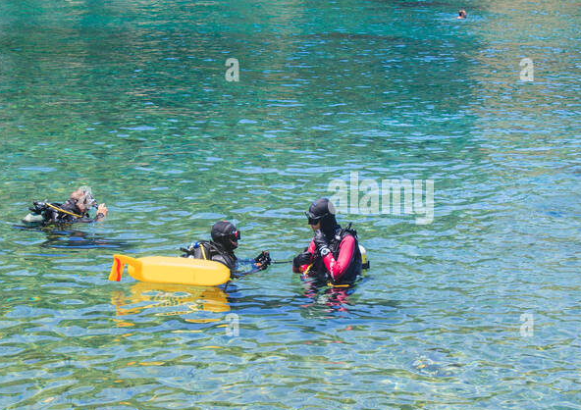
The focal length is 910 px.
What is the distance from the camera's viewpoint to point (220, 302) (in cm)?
1406

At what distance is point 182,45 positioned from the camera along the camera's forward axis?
1625 inches

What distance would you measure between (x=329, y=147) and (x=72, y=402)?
13562mm

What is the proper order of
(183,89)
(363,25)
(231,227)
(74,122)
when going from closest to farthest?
1. (231,227)
2. (74,122)
3. (183,89)
4. (363,25)

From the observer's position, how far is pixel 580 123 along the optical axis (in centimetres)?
2636

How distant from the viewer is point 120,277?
14631mm

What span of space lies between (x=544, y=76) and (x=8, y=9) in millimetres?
31588

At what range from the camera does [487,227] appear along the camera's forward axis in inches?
687

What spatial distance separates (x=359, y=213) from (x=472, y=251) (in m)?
2.89

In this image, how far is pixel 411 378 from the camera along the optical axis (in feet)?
37.8

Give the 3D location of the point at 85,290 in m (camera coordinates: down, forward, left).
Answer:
(1.35, 14.51, 3.17)

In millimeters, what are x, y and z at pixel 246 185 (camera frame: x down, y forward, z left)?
(-413, 20122, 937)

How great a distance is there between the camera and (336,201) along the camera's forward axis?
18.8 meters

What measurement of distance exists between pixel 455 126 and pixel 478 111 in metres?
2.30

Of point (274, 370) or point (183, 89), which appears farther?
point (183, 89)

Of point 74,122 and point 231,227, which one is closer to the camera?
point 231,227

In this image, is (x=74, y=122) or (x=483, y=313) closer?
(x=483, y=313)

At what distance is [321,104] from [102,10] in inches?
1110

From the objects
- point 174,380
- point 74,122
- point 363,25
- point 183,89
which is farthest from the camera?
point 363,25

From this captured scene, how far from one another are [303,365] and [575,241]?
23.2ft

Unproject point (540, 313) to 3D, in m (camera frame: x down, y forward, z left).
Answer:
(1.65, 13.49, -3.81)

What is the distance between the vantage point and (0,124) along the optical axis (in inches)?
1018

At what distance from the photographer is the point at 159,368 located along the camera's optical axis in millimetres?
11959
